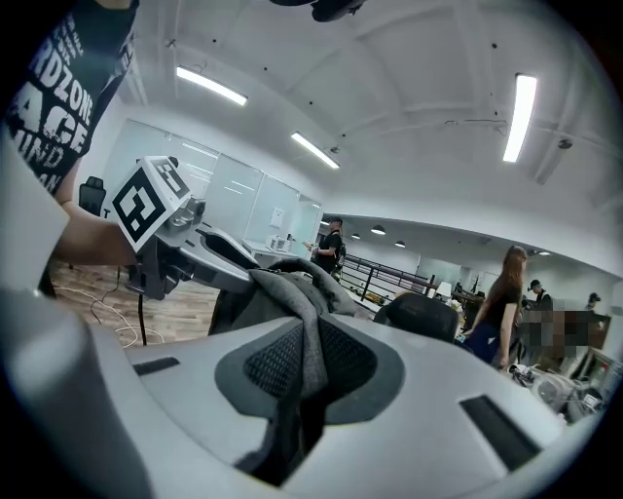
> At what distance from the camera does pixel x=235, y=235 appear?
~10.3 ft
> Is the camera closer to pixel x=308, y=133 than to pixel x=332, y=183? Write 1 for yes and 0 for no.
1
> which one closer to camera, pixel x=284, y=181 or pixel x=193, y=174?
Pixel x=193, y=174
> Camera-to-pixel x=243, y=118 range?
~8.4 ft
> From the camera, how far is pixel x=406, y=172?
~9.7 ft
